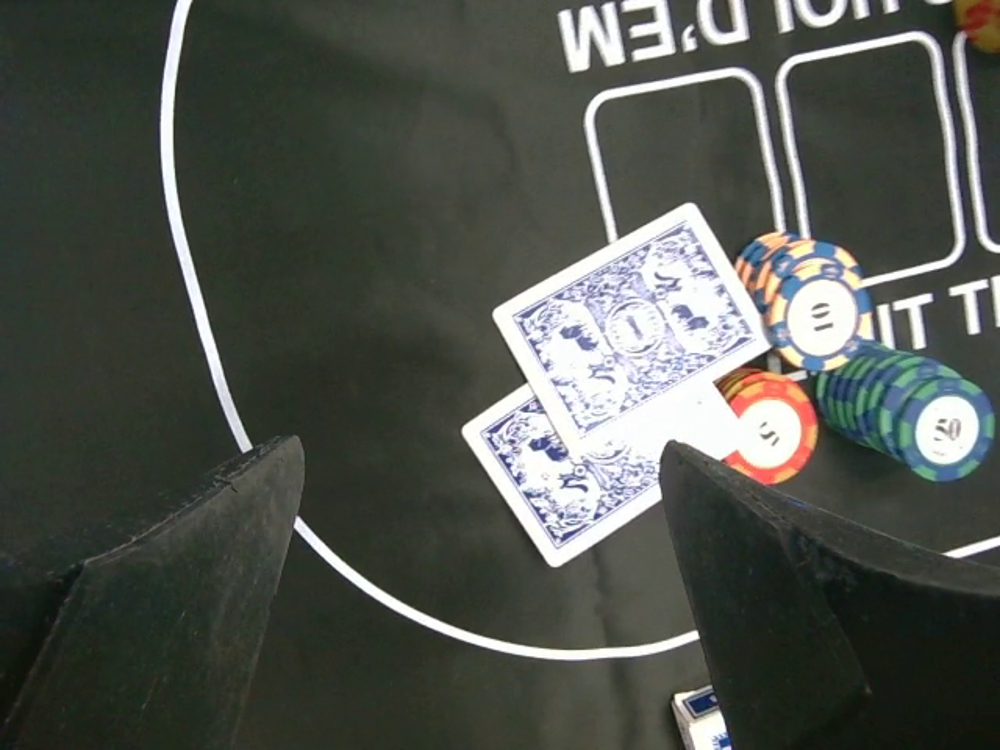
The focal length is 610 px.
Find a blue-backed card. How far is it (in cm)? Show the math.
Position in the image: (650, 319)
Endpoints: (532, 389), (735, 277)
Size in pixels = √((735 − 532)² + (389 − 277)²) = 232 px
Actual size ≈ 8.8 cm
Distance from the camera = focal length × actual size / size in pixels = 610 × 8.8 / 232 = 23.1 cm
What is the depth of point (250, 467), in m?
0.12
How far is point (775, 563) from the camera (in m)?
0.09
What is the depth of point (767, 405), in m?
0.23
